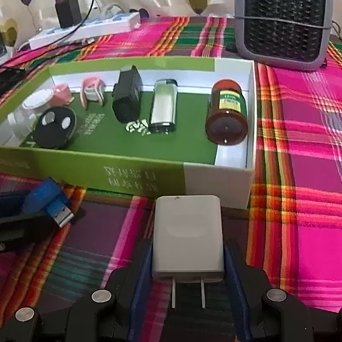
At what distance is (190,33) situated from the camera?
0.403m

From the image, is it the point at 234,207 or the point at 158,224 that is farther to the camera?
the point at 234,207

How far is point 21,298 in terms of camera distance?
0.124 meters

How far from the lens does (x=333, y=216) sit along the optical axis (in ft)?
0.461

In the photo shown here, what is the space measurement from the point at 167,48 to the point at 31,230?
31.7 centimetres

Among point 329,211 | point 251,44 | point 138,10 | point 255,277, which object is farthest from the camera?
point 138,10

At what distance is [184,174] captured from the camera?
141 millimetres

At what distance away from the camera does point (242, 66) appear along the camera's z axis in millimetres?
225

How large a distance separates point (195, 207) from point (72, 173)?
0.091 m

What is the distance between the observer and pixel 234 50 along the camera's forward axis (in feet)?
1.073

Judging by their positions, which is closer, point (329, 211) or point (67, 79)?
point (329, 211)

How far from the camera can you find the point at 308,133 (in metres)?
0.195

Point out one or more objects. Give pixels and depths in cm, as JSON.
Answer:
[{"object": "black adapter", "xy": [67, 10], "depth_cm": 43.9}, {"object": "black grille", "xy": [284, 17], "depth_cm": 23.4}]

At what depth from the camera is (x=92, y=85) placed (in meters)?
0.259

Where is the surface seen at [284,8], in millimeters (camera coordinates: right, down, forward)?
(123, -184, 227)

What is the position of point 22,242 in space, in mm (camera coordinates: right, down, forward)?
(-82, 38, 122)

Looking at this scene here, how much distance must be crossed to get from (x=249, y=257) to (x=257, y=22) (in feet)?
0.835

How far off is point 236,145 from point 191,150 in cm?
3.3
